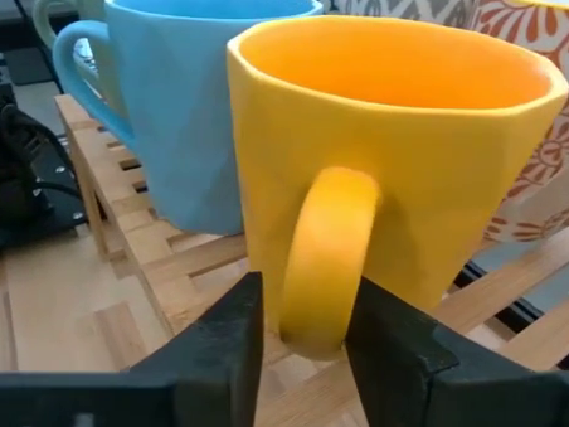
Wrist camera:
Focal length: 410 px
The point at 364,278 has a depth from the camera of 4 in.
The point at 145,277 and the point at 379,343 sit about 5 in from each other.
The camera is separated from the point at 322,355 by 3 in.
Depth-wise, the point at 329,374 exceeds the point at 379,343 by 3 in.
Relative to the camera, the point at 77,121 sits at a depth of 12 in.
The segment joining the point at 77,121 and the point at 355,343 has a length of 11 in.
Seen from the camera, the point at 355,343 lies at a depth of 4 in.
